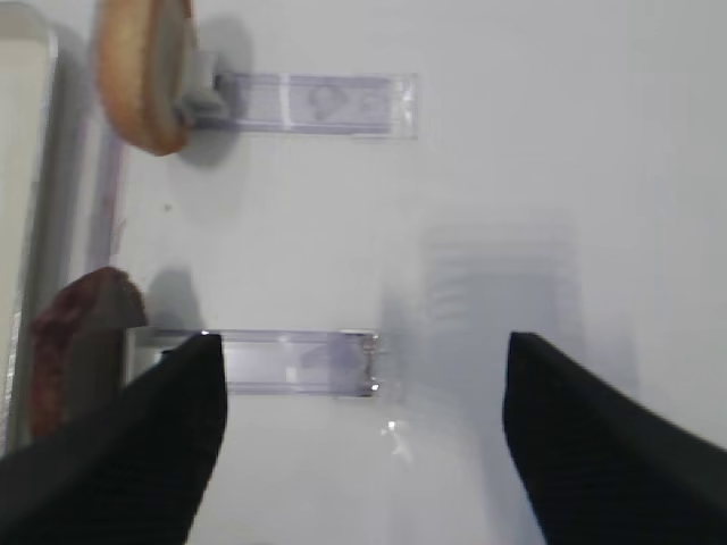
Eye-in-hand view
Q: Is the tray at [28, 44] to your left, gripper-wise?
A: yes
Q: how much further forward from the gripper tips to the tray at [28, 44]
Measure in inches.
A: The tray at [28, 44]: 9.4 inches.
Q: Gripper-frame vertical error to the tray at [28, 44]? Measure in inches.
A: It's 2.5 inches up in the gripper's frame.
